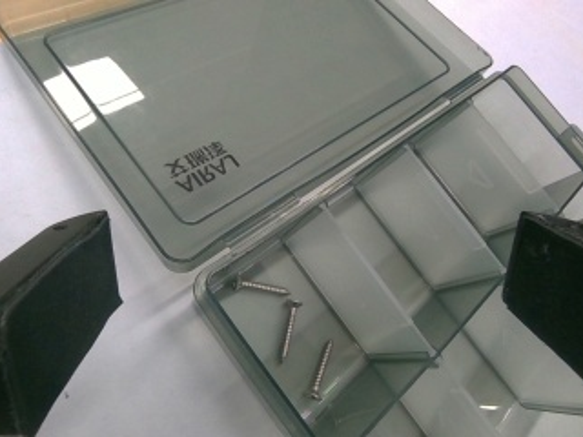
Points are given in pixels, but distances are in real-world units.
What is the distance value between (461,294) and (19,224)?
175 mm

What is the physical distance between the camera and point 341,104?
21.2 centimetres

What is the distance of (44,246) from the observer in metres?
0.069

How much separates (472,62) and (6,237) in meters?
0.242

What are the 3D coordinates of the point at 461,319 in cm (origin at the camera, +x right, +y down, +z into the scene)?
(6.1, 3.6, 14.5)

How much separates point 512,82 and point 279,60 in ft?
0.386

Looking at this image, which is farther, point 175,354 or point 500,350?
point 500,350

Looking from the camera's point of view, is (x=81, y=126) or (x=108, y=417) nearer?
(x=108, y=417)

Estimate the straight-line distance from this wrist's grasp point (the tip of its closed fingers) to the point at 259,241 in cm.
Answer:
1.9

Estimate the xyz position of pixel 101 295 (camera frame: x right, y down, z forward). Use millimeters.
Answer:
(-39, 16, 78)

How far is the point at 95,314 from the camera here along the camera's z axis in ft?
0.251

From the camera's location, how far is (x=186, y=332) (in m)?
0.147

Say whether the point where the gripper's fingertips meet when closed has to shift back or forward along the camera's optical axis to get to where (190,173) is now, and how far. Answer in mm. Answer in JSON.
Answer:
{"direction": "forward", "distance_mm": 38}

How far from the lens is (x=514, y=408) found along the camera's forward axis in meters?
0.187

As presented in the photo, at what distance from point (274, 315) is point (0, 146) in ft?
0.410

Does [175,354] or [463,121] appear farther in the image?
[463,121]

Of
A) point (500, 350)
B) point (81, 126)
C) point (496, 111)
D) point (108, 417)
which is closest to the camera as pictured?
point (108, 417)

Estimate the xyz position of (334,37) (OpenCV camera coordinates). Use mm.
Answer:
(24, -104, 229)

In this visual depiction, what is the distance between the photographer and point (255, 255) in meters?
0.166

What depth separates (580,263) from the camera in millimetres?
74

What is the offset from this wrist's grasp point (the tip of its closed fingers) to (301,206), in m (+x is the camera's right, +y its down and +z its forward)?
(0.000, -0.006, 0.021)

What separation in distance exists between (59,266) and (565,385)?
0.617 ft

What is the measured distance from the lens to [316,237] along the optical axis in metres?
0.150

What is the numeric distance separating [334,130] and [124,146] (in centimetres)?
10.3

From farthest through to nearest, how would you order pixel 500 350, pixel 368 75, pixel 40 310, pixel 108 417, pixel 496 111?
pixel 368 75 → pixel 496 111 → pixel 500 350 → pixel 108 417 → pixel 40 310

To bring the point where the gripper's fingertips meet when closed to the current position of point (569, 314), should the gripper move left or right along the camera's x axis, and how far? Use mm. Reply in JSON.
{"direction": "right", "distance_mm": 49}

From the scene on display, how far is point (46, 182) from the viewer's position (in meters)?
0.146
